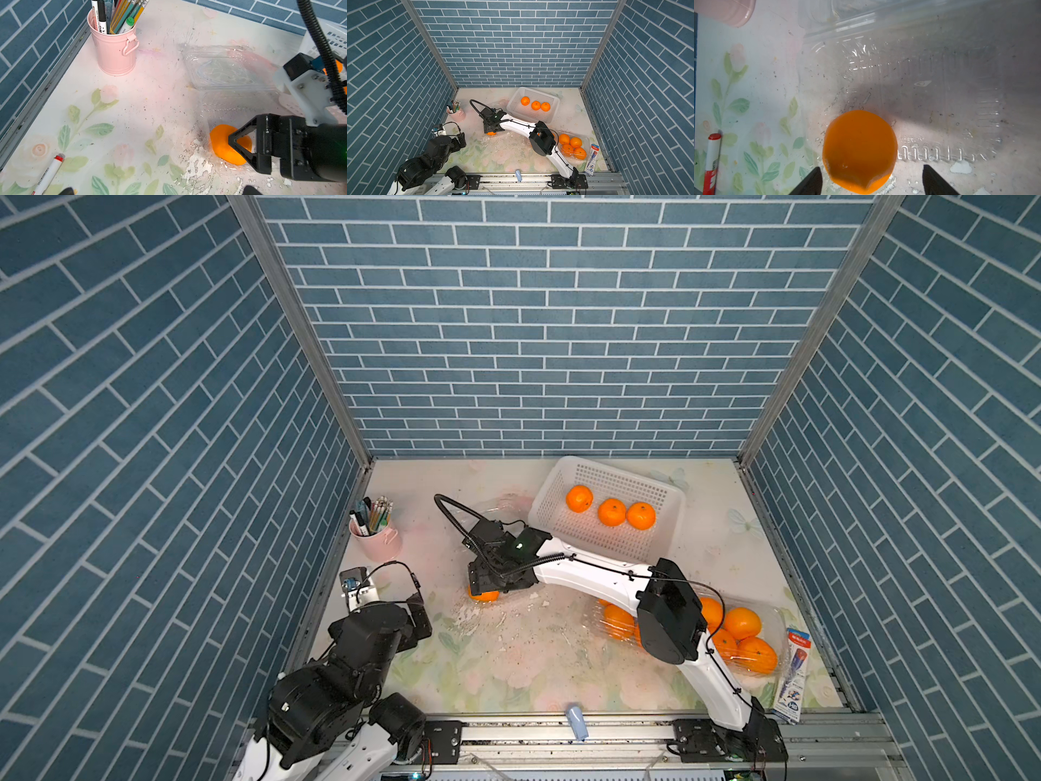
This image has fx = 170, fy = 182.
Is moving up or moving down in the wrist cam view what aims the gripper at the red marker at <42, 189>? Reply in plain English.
Shift down, then it points at the red marker at <42, 189>.
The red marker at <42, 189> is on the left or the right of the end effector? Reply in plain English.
From what I can see, left.
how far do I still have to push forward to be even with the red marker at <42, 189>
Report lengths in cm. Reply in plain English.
11.6 cm more.
